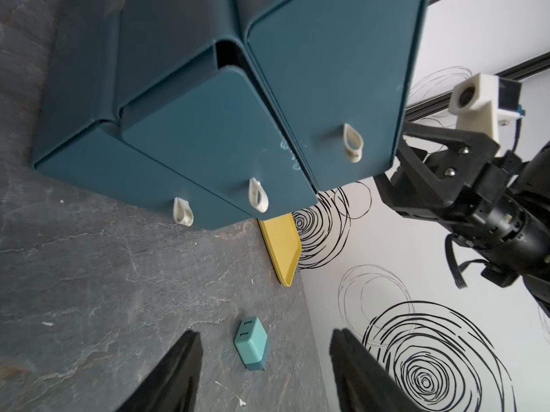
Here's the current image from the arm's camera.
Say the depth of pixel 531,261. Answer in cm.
23.0 cm.
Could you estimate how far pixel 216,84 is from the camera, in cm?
9.7 cm.
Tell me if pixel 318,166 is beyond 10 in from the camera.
No.
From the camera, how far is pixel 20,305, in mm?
117 mm.
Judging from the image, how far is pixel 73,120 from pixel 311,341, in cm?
63.2 cm.
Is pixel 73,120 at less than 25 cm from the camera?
Yes.
